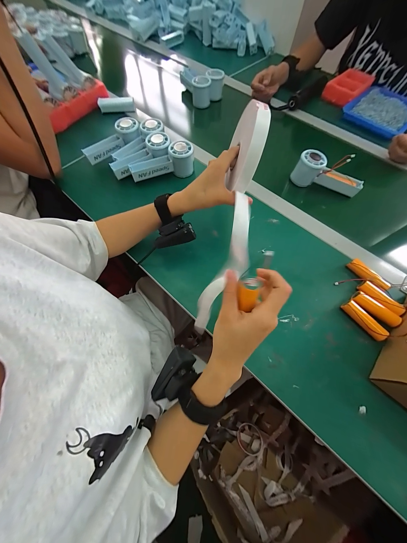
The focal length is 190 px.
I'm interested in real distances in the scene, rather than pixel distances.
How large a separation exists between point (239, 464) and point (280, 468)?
0.131m

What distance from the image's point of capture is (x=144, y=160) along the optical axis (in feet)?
1.462

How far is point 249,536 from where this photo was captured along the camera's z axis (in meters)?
0.562

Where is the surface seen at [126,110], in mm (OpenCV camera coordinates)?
(-232, -484, 573)

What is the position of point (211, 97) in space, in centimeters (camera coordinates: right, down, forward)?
(2.4, -54.7, 60.0)

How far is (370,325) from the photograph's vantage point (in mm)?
310

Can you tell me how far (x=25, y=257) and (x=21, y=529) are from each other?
220 mm

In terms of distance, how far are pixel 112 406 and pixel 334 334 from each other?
342mm

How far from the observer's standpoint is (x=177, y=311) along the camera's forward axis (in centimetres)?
52.8

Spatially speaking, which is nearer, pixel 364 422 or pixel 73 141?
pixel 364 422

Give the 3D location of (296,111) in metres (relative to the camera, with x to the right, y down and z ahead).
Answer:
(0.289, -0.497, 0.591)

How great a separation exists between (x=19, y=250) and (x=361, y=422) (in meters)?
0.500

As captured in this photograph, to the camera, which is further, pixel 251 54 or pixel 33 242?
pixel 251 54

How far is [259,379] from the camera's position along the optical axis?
29.7 centimetres

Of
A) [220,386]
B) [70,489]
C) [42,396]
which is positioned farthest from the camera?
[220,386]

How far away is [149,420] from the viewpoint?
0.837 feet

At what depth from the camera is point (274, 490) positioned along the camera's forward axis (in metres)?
0.588

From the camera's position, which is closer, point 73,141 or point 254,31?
point 73,141

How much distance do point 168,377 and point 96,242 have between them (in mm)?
249

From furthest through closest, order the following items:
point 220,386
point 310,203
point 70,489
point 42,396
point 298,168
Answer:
point 310,203, point 298,168, point 220,386, point 42,396, point 70,489

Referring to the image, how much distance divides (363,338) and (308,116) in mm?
649

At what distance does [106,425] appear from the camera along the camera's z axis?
0.182 meters

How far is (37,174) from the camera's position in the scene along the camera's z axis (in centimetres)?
42.1
